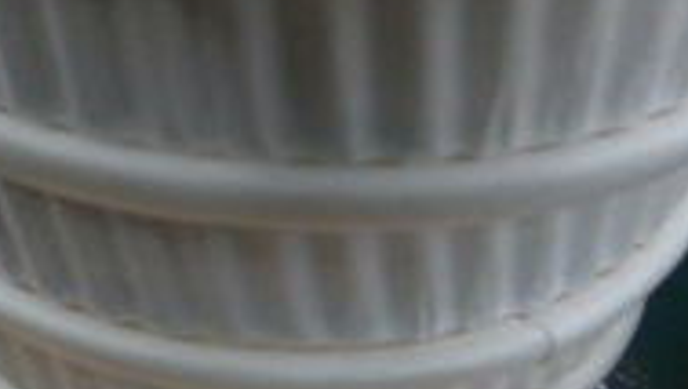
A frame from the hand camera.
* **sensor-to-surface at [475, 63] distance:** 4 centimetres.
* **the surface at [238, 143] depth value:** 4 centimetres.
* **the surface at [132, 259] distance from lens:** 5 centimetres.
